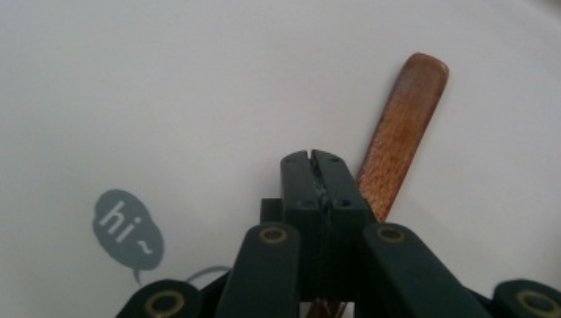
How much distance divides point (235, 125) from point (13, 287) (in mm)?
91

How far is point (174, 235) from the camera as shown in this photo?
0.373 ft

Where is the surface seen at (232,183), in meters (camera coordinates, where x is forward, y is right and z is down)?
(0.119, -0.017, 0.008)

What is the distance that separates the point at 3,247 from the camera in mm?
116

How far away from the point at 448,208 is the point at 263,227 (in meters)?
0.07

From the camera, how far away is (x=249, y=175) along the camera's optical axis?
0.393ft

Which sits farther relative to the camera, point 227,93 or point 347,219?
point 227,93

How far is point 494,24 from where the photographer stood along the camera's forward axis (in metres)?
0.14

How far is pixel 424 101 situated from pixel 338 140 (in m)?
0.03

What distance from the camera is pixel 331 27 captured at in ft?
0.46

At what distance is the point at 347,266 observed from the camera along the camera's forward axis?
77mm

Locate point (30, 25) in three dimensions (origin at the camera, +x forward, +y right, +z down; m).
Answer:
(0.149, -0.110, -0.059)

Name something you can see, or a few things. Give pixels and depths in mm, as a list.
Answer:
- beige tray (142, 73): 137 mm
- wooden stick (399, 140): 119 mm

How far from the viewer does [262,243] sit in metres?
0.07

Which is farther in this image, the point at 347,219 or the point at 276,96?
the point at 276,96

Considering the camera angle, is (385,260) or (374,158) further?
(374,158)

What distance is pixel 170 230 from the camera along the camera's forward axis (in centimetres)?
11.4

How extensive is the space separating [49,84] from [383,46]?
135 mm
